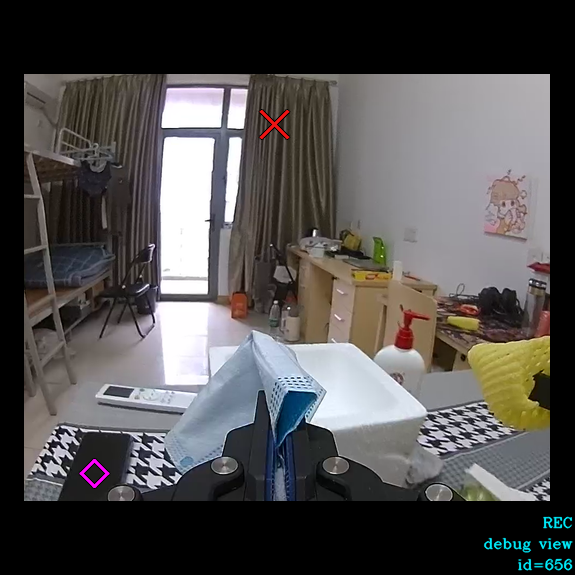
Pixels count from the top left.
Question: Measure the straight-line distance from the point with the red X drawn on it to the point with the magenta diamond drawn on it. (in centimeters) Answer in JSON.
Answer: {"answer_cm": 371.0}

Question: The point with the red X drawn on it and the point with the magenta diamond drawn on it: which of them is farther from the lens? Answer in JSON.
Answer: {"answer": "point with the red X drawn on it"}

